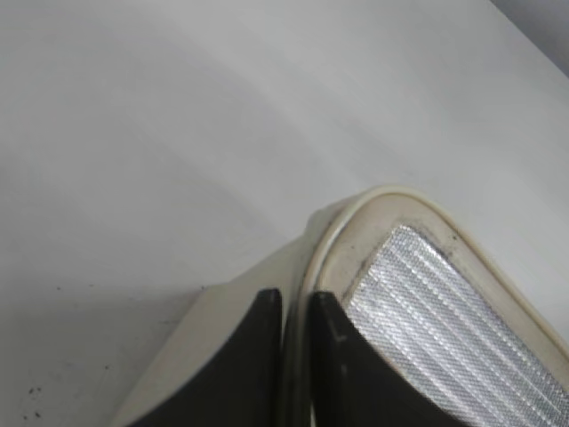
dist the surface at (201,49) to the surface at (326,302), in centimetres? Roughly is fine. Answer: 21
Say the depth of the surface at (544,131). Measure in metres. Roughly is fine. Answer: 0.43
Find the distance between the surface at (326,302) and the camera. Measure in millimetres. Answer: 105
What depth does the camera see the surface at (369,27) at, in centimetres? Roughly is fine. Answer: 34
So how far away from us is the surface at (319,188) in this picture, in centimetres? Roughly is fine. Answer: 29
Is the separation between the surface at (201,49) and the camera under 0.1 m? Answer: No
